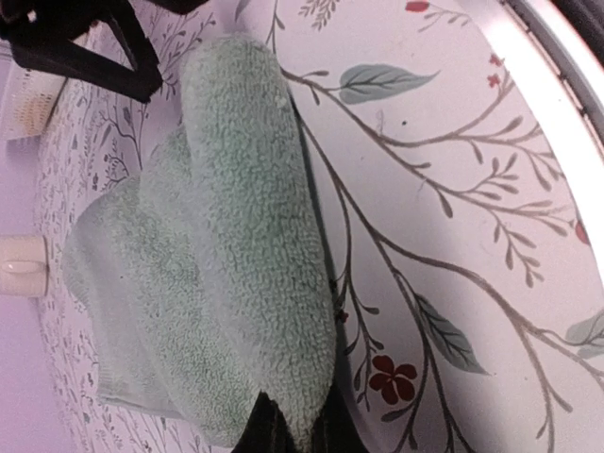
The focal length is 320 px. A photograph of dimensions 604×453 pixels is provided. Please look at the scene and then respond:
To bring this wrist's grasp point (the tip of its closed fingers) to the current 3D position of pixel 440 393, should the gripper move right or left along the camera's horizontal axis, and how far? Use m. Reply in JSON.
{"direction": "right", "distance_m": 0.040}

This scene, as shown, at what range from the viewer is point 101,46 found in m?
0.298

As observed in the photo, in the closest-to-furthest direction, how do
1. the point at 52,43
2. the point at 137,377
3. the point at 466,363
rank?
the point at 466,363
the point at 52,43
the point at 137,377

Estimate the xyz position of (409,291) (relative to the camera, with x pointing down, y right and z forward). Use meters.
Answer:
(0.020, 0.031, 0.086)

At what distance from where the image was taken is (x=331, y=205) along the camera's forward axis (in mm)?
103

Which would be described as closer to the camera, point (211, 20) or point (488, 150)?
point (488, 150)

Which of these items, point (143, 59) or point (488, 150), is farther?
point (143, 59)

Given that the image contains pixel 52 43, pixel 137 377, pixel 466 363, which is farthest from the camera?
pixel 137 377

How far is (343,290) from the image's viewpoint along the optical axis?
98 mm

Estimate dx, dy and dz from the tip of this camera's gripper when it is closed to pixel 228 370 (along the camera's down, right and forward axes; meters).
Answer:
(-0.002, -0.024, 0.006)

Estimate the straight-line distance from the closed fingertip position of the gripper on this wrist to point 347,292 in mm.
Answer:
34

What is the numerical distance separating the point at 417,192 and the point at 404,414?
2.66 inches

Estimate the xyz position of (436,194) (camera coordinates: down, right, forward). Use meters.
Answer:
(-0.007, 0.038, 0.083)

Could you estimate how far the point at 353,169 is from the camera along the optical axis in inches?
3.90

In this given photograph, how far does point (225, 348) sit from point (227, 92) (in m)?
0.081

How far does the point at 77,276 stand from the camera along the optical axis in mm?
174

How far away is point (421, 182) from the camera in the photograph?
0.283ft

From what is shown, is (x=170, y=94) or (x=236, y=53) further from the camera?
(x=170, y=94)

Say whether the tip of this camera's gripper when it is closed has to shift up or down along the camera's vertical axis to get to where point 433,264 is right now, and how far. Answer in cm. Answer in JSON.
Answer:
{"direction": "up", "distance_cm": 4.0}

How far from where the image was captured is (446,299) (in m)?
0.080

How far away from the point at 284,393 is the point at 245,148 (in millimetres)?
64

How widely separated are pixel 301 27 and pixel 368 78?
1.69 inches

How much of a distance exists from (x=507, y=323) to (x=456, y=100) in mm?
63

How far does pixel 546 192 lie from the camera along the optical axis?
65 millimetres

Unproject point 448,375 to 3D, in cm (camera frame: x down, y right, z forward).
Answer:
(4.3, 4.2, 7.7)

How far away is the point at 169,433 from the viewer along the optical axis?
15.9 cm

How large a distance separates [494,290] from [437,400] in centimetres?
3.6
